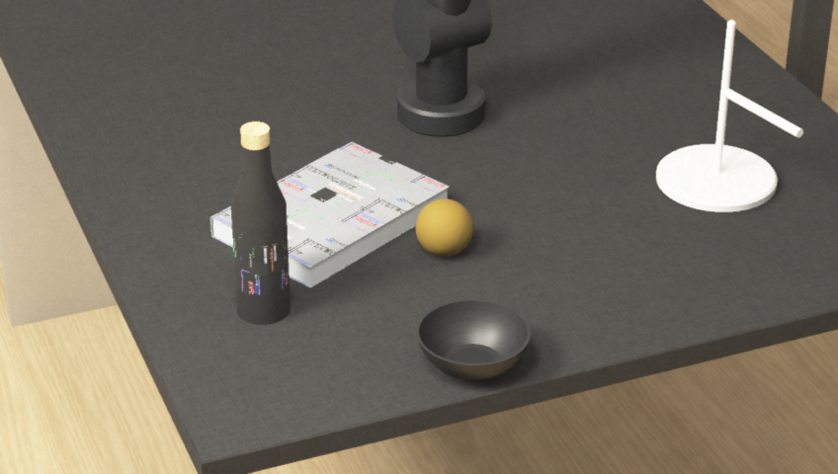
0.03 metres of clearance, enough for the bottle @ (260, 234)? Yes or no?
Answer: No.
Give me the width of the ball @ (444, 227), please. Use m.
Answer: 0.06 metres.
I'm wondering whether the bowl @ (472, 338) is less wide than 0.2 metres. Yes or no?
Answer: Yes.
